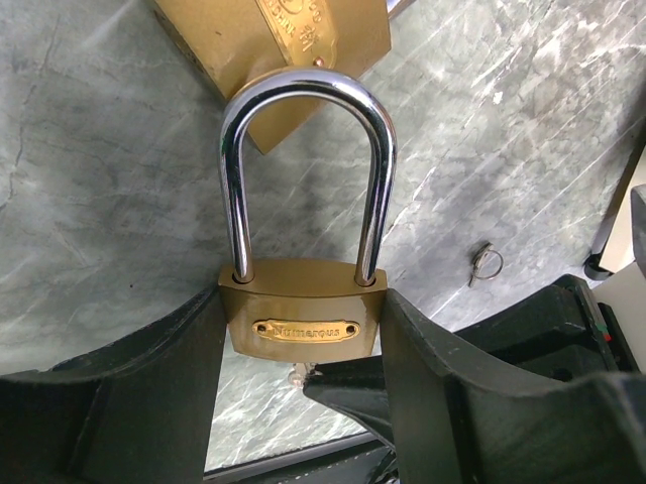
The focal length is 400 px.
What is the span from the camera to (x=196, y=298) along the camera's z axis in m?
0.121

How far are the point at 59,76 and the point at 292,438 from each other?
0.255 meters

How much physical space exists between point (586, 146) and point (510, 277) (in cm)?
11.9

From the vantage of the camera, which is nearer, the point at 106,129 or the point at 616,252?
the point at 106,129

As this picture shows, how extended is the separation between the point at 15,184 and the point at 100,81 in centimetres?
3.2

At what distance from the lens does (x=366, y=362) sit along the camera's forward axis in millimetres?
184

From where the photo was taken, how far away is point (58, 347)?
0.126 m

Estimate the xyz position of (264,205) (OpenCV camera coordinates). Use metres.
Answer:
(-0.020, -0.014, 0.140)

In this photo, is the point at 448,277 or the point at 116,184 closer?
the point at 116,184

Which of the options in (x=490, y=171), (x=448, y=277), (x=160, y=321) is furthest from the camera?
(x=448, y=277)

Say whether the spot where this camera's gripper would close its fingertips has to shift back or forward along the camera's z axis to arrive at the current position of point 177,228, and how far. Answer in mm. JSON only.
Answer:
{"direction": "back", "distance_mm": 24}

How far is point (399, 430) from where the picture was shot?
10.4 cm

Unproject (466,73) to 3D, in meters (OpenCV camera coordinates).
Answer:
(0.059, -0.070, 0.160)

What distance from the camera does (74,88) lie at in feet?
0.292

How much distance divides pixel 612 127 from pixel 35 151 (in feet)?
1.105

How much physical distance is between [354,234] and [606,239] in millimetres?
374

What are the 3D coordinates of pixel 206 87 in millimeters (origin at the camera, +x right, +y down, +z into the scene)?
(-31, -42, 105)

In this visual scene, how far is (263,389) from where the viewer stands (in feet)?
0.699

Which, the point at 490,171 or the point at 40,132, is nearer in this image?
the point at 40,132

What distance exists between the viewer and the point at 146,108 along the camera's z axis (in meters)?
0.100

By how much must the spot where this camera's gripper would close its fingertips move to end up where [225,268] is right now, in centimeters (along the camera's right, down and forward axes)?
(-2.8, -0.9, -1.0)

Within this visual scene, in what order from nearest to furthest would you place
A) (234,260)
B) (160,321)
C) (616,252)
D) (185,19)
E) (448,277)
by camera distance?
(185,19) → (160,321) → (234,260) → (448,277) → (616,252)

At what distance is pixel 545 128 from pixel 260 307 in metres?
0.195

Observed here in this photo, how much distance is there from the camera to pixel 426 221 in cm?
20.8

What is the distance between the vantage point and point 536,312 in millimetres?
156

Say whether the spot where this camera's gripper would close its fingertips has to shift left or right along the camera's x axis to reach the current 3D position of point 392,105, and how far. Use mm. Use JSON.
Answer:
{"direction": "right", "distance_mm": 32}

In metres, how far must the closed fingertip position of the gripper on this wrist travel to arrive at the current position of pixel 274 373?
0.081
